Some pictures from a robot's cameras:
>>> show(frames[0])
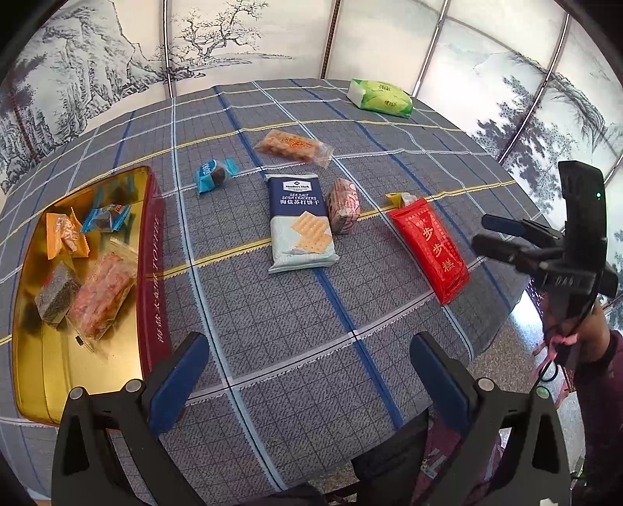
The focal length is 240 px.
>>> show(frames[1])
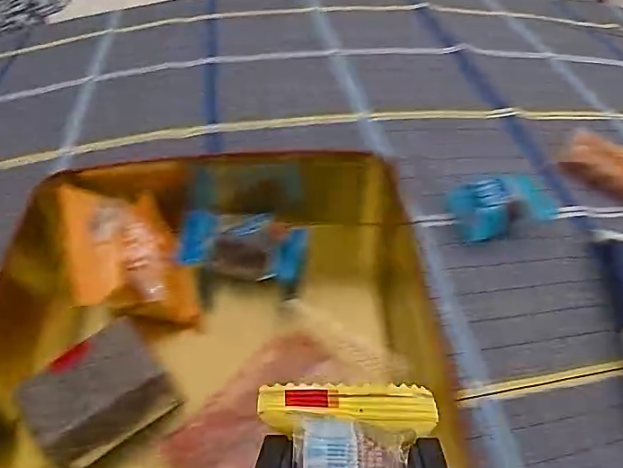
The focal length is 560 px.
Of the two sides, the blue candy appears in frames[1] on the right.
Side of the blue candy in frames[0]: left.
